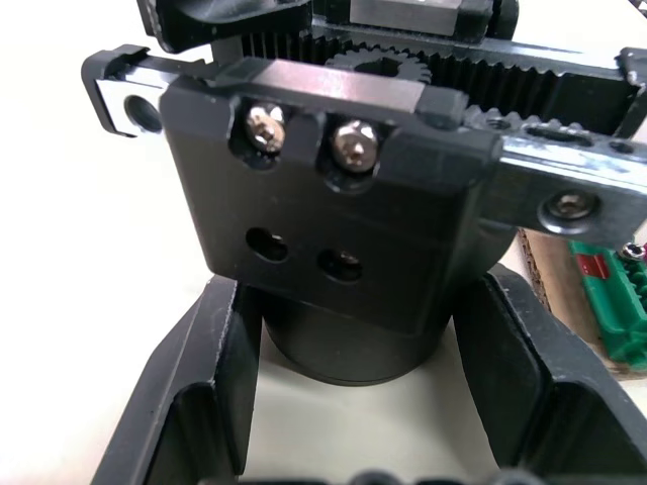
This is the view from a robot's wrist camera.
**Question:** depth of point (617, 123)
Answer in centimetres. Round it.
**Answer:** About 6 cm

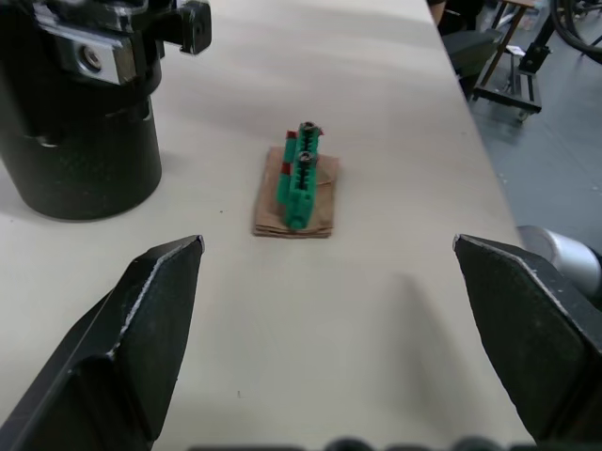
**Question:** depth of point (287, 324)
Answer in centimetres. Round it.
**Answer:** About 10 cm

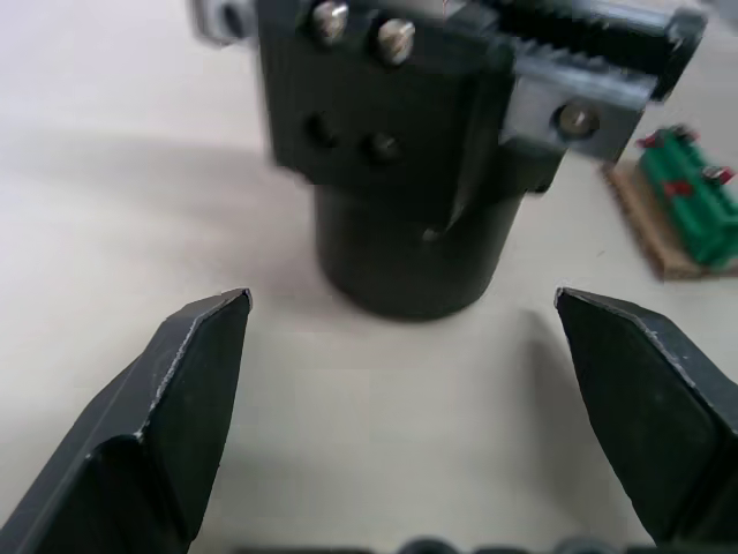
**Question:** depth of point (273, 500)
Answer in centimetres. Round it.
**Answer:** About 8 cm

